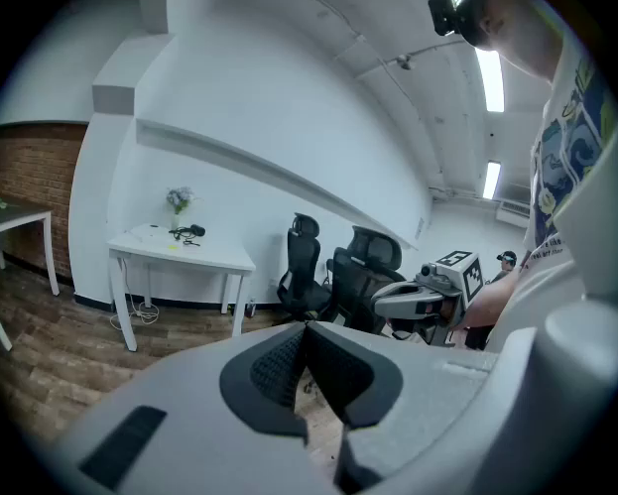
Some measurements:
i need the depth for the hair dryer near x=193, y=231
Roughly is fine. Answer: 1.0m.
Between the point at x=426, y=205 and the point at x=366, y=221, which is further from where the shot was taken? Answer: The point at x=426, y=205, I'd say.
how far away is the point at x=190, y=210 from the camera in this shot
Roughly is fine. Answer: 1.0m, roughly.
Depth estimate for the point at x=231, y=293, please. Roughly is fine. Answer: Around 1.4m.
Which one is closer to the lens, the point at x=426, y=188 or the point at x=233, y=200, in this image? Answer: The nearer one is the point at x=233, y=200.
